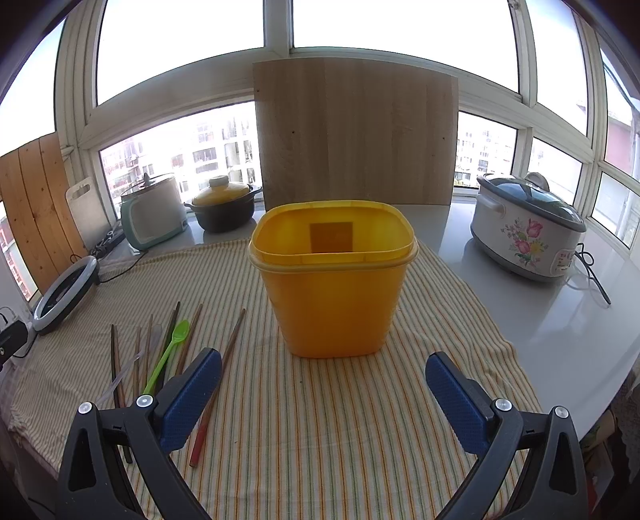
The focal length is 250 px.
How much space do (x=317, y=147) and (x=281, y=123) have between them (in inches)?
4.35

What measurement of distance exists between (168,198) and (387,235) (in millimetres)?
533

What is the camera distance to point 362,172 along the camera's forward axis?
1.965ft

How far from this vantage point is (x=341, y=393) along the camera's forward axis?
232 mm

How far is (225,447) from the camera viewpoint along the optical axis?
183 mm

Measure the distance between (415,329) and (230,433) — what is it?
248 mm

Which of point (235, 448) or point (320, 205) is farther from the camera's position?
point (320, 205)

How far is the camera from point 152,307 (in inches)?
13.34

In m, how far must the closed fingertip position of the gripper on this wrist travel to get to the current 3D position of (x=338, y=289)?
0.07

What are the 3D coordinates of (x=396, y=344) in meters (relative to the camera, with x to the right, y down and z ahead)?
(0.088, 0.079, 0.277)

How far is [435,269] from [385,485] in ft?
1.12

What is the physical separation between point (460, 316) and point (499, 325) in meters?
0.07

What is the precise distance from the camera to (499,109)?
20.17 inches

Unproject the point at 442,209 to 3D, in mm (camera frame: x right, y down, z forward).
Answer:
(349, -199, 635)

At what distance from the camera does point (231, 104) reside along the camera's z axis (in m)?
0.52

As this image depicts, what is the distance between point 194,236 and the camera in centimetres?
54.3

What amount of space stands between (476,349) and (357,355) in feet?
0.50

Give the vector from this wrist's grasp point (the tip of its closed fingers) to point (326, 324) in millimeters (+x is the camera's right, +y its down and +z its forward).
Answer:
(3, 6, 95)

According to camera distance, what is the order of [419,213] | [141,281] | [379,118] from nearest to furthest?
[141,281] → [379,118] → [419,213]

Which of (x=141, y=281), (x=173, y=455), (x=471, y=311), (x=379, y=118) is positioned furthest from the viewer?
(x=379, y=118)

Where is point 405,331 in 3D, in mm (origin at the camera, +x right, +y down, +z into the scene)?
(104, 66, 291)

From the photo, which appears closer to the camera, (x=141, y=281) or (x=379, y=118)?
(x=141, y=281)

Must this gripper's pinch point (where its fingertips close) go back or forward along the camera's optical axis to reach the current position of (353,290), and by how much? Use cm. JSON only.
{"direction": "forward", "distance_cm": 6.5}

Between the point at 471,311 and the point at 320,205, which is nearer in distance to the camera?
the point at 320,205

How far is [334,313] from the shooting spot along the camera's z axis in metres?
0.21

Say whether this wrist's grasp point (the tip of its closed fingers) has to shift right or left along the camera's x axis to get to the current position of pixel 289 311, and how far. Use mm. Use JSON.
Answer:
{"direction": "left", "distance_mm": 30}

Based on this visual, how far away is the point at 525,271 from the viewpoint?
33.9 centimetres
